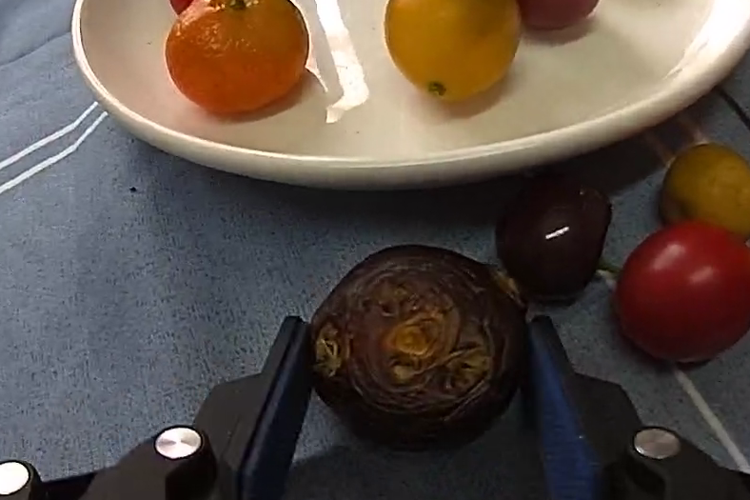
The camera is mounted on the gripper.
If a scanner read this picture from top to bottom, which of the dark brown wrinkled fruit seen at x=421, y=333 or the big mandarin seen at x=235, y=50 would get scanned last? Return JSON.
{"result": "the dark brown wrinkled fruit"}
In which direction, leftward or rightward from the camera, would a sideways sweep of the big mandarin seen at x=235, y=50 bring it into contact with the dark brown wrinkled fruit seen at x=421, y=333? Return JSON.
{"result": "rightward"}
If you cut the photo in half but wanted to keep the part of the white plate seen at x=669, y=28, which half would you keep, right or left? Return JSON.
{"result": "right"}
